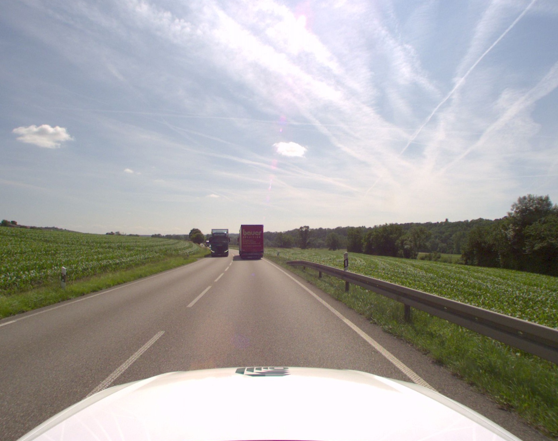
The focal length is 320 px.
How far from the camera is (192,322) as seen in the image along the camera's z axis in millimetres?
6391

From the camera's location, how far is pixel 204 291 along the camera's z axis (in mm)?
10635

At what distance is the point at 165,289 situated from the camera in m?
11.4

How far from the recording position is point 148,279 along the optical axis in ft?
49.1

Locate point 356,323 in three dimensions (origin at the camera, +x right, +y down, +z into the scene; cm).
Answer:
(145, 197, 622)

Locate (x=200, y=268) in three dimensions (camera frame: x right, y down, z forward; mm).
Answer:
(-5586, 3347, 22210)

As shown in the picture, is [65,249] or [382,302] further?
[65,249]

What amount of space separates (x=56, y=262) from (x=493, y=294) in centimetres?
2674

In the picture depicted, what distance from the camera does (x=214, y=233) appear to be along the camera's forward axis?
155ft

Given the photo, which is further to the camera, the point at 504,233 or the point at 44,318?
the point at 504,233

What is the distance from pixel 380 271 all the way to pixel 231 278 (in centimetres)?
2084

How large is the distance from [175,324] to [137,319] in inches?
40.1

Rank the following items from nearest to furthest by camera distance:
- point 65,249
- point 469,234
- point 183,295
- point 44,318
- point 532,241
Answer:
point 44,318
point 183,295
point 65,249
point 532,241
point 469,234

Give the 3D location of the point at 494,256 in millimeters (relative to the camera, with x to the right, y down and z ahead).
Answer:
(44510, 7610, 70706)

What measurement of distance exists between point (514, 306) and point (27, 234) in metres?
59.5

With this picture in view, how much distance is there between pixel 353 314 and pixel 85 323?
18.4 feet

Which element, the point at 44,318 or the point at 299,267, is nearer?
the point at 44,318

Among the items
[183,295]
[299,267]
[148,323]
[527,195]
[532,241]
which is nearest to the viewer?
[148,323]

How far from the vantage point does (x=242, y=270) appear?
1996 cm

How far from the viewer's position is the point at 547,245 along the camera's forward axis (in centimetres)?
4698

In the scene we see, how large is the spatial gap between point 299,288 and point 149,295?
5.07 metres

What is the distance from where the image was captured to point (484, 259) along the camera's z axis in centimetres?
7455

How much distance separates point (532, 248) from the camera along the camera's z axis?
1984 inches
